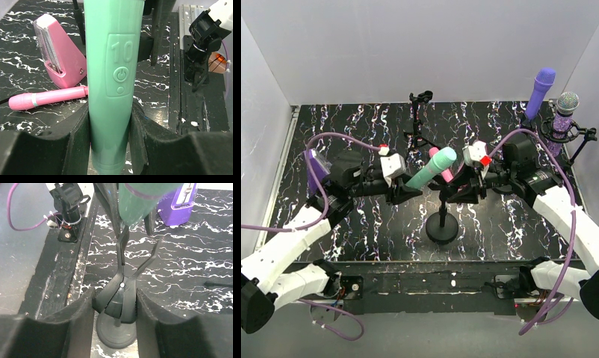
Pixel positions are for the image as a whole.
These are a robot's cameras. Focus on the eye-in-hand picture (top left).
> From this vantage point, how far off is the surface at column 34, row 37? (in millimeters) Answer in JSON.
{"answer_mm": 559}
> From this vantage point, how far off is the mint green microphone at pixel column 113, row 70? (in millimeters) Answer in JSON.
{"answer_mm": 88}
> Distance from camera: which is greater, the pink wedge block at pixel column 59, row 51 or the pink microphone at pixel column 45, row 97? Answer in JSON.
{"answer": "pink microphone"}
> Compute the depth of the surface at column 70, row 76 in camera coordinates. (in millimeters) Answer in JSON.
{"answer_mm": 415}
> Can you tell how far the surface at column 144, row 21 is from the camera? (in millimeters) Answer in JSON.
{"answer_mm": 599}
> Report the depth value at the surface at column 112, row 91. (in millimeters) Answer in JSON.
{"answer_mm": 94}
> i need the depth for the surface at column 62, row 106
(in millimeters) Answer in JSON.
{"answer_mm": 420}
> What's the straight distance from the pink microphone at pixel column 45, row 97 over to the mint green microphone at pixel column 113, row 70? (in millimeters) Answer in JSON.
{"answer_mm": 365}
